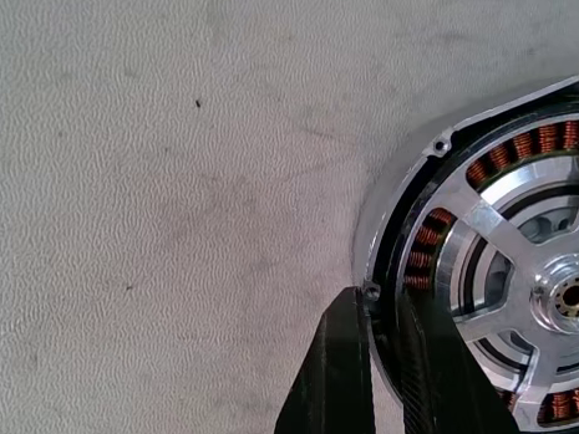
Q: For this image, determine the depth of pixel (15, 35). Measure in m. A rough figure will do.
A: 0.11 m.
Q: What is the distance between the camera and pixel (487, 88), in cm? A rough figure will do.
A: 12 cm.
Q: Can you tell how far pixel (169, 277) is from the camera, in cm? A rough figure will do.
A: 12 cm.
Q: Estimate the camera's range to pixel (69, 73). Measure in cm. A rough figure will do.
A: 11 cm.
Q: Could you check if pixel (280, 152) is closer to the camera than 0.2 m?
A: Yes.
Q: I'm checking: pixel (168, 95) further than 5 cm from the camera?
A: Yes.
